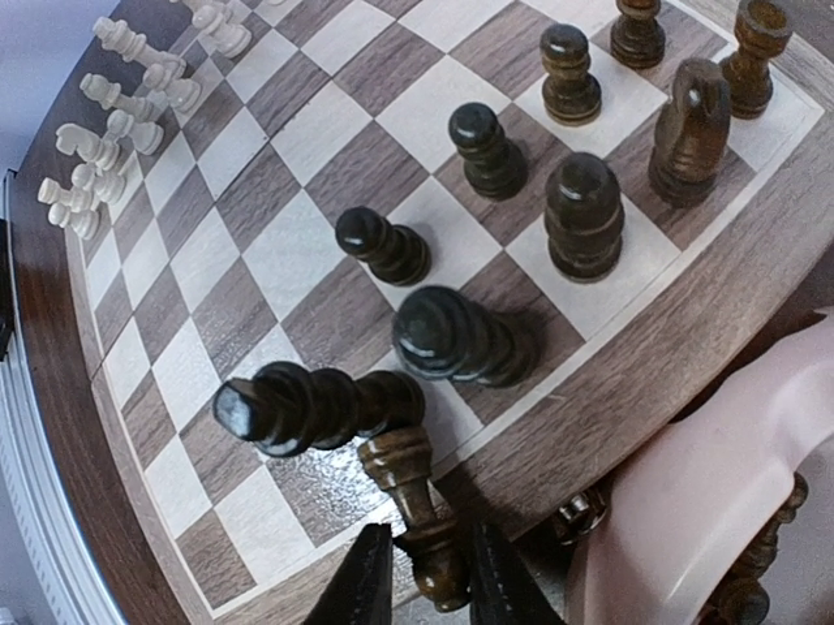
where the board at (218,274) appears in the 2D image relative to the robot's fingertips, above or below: Above
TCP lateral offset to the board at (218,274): Left: 7.2 cm
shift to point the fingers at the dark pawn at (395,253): Left: 0.8 cm, up: 5.8 cm
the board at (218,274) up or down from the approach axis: Up
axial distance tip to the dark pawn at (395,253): 3.4 cm
